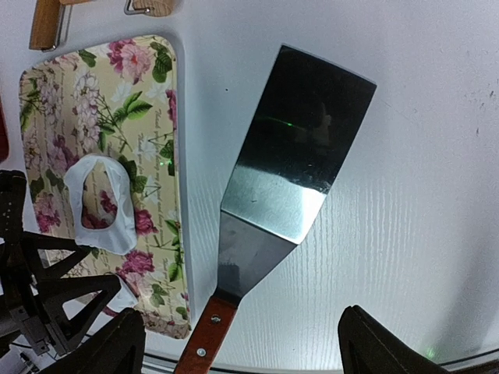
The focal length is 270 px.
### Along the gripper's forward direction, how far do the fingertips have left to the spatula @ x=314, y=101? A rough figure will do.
About 5 in

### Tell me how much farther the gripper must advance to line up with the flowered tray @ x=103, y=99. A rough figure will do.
About 6 in

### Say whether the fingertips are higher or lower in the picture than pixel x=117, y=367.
Higher

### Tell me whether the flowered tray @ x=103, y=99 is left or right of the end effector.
Left

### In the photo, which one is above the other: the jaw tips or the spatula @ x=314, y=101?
The spatula @ x=314, y=101

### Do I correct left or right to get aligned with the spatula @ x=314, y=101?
Right

